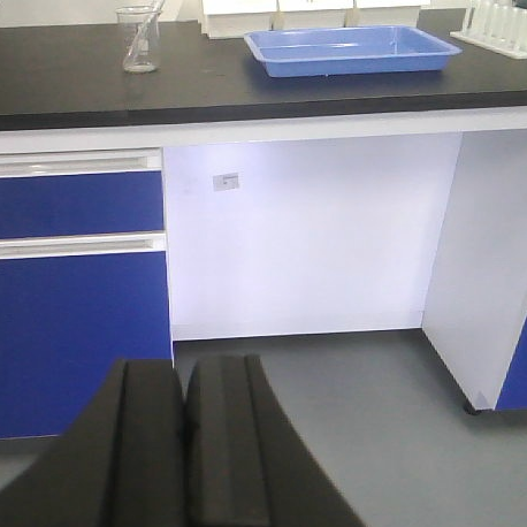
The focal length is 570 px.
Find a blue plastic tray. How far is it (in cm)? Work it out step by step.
Location: (411, 56)
Edges: (253, 54), (453, 46)
Apparent size = sqrt((453 - 253)^2 + (54 - 46)^2) = 200 px
True size ≈ 32.6 cm
Depth = focal length * true size / apparent size = 570 * 32.6 / 200 = 92.9 cm
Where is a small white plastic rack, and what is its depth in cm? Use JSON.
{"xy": [521, 33], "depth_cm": 99.2}
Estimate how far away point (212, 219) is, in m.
1.31
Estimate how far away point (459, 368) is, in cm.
131.4
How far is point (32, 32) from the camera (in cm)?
133.8
